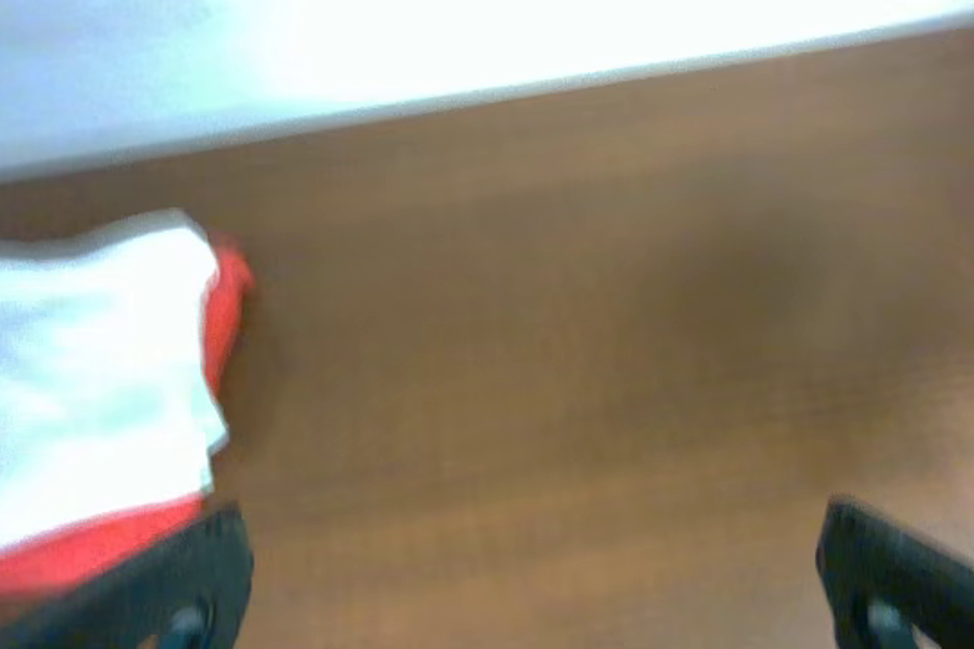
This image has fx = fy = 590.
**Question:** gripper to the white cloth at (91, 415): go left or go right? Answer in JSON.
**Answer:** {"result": "left"}

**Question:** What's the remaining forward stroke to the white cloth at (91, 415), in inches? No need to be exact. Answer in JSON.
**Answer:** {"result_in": 9}

